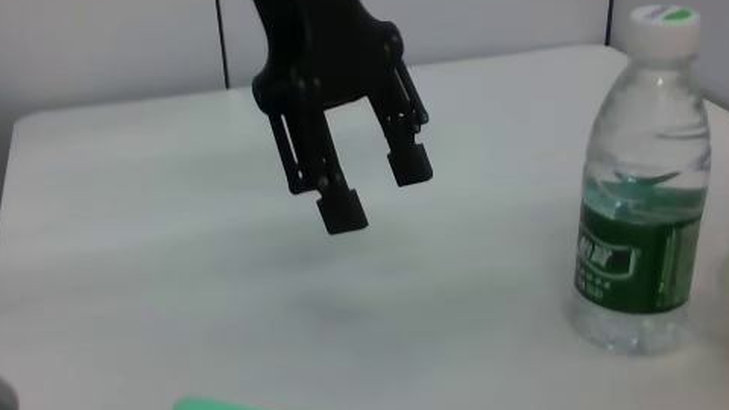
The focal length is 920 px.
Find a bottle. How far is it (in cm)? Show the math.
Pixel: (647, 157)
Edge pixels: (620, 353), (670, 6)
Size in the image = √((670 - 620)² + (353 - 6)²) = 351 px
Physical size ≈ 18.0 cm
Depth = focal length · physical size / size in the image = 920 · 18.0 / 351 = 47.2 cm
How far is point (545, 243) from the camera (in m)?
0.60
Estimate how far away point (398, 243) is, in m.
0.61
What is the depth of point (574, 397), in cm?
46.3
